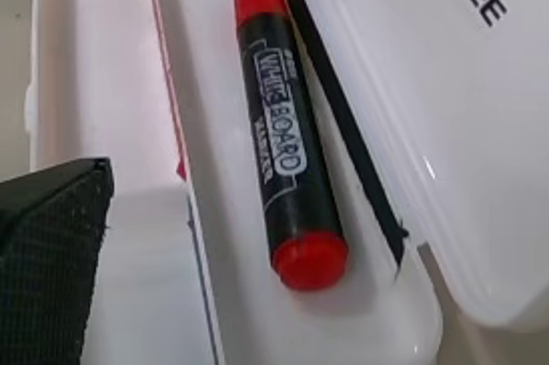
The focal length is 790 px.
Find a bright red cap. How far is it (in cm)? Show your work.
Position in the image: (311, 263)
Edge pixels: (273, 261), (345, 261)
Apparent size = 345 − 273 = 72 px
Real size ≈ 1.5 cm
Depth = focal length × real size ÷ apparent size = 790 × 1.5 ÷ 72 = 16.5 cm
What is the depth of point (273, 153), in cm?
17.7
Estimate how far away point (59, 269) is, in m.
0.08
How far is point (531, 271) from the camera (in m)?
0.14
